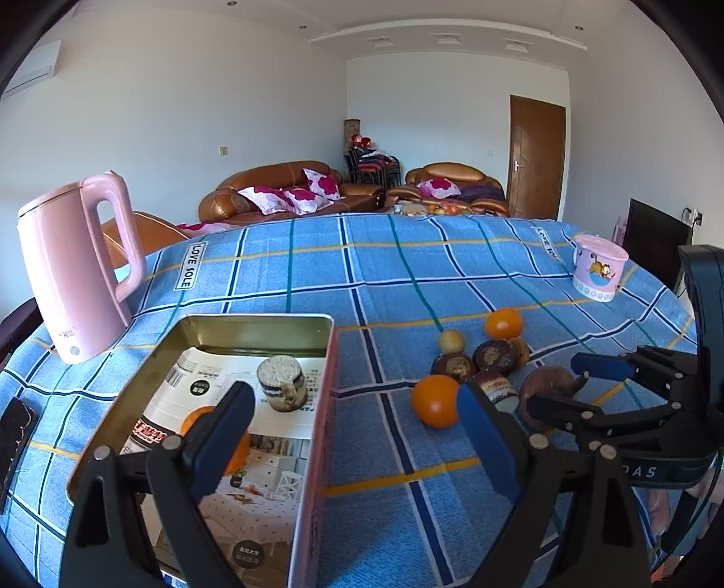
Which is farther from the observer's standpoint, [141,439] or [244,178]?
[244,178]

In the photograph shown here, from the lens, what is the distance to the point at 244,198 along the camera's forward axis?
2.131m

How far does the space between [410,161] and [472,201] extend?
1.402m

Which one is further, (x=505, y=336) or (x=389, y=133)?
(x=389, y=133)

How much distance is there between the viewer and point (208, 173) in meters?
2.123

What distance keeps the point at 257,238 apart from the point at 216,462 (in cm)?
37.7

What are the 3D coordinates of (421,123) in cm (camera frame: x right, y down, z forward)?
(102.0, -281.1, 340.3)

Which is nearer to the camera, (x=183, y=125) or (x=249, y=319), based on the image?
(x=249, y=319)

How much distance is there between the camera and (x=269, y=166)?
257.6 cm

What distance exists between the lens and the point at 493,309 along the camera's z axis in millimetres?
298

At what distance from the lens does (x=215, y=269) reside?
35.5 cm

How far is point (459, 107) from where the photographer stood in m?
3.055

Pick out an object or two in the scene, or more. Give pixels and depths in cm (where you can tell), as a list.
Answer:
- pink tin (317,407)
- brown fruit (548,389): 14.7 cm
- pink kettle (77,276)
- round biscuit (279,379): 18.0 cm

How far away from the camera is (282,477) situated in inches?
5.72

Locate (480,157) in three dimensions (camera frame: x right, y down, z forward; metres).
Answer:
(1.862, -2.229, 3.311)

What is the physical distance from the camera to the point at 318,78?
289.8cm

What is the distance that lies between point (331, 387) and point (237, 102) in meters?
3.118

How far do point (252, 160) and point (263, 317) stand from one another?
9.821 ft
